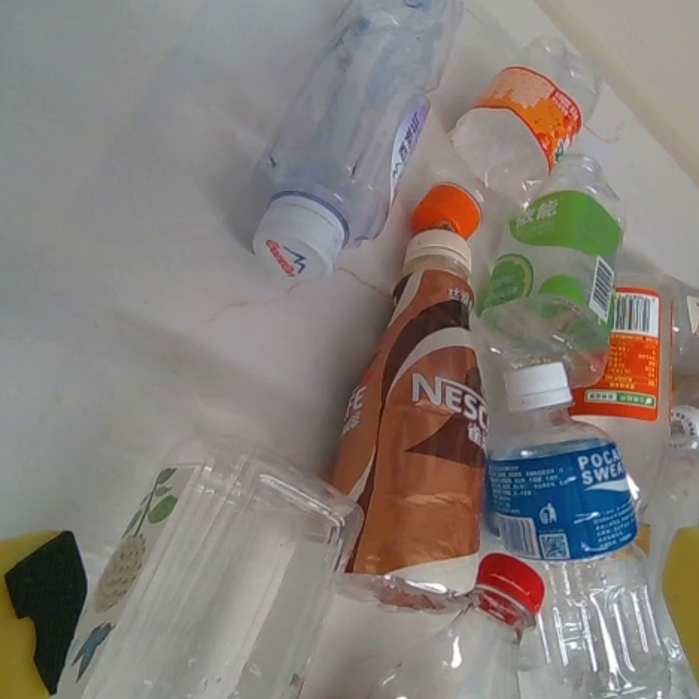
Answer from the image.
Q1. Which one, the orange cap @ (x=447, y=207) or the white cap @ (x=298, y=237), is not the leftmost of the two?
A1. the orange cap

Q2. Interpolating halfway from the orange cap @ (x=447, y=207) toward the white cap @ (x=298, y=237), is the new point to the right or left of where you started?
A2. left

